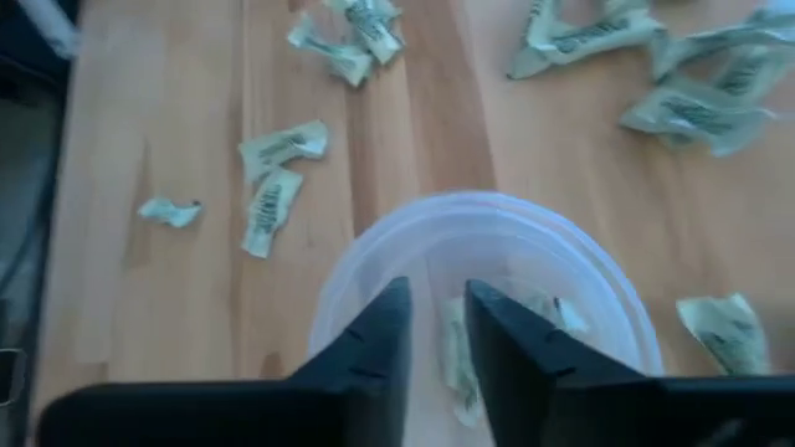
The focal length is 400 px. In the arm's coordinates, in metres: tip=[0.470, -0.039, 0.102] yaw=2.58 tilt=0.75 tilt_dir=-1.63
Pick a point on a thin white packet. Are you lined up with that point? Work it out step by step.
Thin white packet: at (275, 148)
Going straight down, the gripper lands at: (512, 314)
Error right in the image ≈ -0.148 m
Error up in the image ≈ 0.113 m
Image right, in the arm's axes = (cos(yaw), sin(yaw)) = (cos(2.58), sin(2.58)) = (-0.846, 0.533)
Image up, in the arm's axes = (-sin(yaw), cos(yaw)) = (-0.533, -0.846)
Move = error right · image right + error up · image up = -0.148 · (-0.846, 0.533) + 0.113 · (-0.533, -0.846) = (0.065, -0.174) m
Target = tip + move = (0.470, -0.039) + (0.065, -0.174) = (0.535, -0.213) m
Distance to move = √(0.065² + (-0.174)²) = 0.186 m
Lined up (within 0.02 m)? 0.186 ≥ 0.02, so no
